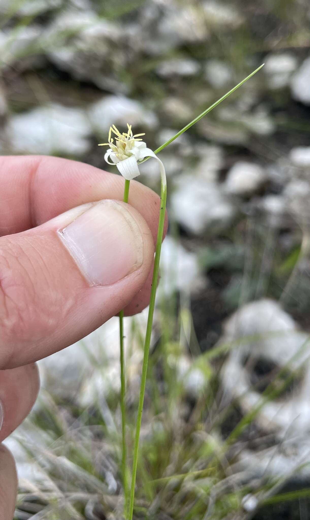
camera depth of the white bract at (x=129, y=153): 0.10 metres
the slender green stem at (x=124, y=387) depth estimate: 0.10 metres
